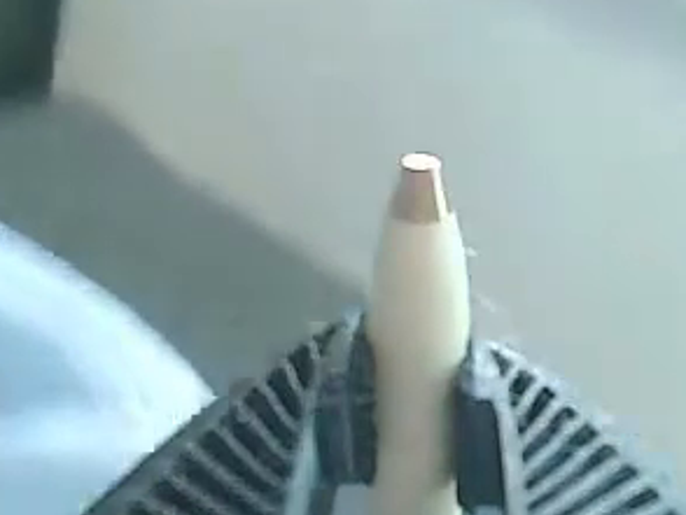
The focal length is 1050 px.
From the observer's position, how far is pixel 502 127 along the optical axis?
0.561 m

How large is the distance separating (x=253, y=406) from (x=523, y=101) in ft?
1.503

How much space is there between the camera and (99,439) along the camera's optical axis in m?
0.226

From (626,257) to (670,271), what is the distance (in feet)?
0.082

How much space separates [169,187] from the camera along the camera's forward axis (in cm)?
73.7

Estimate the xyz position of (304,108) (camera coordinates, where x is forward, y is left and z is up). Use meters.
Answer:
(0.656, 0.024, 0.093)

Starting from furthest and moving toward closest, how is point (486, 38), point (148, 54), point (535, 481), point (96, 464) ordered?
point (148, 54) → point (486, 38) → point (96, 464) → point (535, 481)

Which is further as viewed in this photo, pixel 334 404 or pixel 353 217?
pixel 353 217

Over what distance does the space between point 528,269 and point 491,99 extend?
96mm

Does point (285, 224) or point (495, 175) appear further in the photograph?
point (285, 224)

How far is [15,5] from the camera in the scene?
777 millimetres

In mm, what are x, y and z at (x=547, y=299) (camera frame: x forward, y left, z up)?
(571, -111, -24)

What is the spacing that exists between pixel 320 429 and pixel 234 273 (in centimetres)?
54.4

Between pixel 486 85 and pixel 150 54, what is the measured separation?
27.7 centimetres

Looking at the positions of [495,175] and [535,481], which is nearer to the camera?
[535,481]

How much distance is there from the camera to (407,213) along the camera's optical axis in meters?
0.123

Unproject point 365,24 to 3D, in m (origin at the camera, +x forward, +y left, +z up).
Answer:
(0.607, -0.012, 0.136)

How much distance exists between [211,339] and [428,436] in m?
0.471

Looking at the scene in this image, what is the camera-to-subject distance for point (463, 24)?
56.1 cm

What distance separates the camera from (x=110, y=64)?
0.768 metres

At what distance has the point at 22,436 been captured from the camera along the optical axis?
0.746 ft

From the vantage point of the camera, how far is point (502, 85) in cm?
55.4

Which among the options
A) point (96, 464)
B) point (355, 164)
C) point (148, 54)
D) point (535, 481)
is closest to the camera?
point (535, 481)
